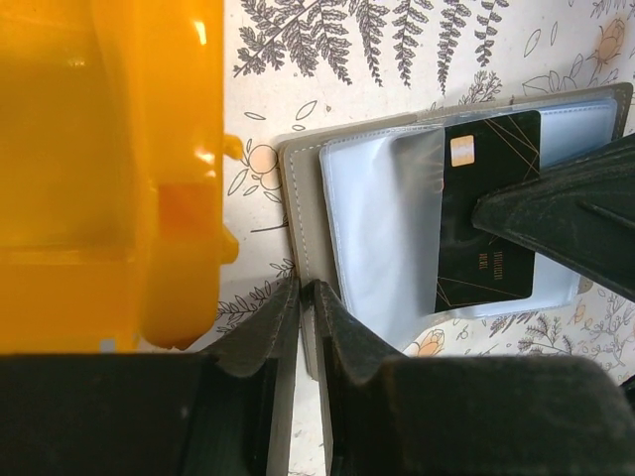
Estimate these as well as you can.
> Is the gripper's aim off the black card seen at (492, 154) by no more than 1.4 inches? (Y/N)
N.
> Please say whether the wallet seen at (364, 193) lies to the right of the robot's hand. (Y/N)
Y.
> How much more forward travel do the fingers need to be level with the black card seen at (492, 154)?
0.04 meters.
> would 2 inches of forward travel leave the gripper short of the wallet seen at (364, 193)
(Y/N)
N.
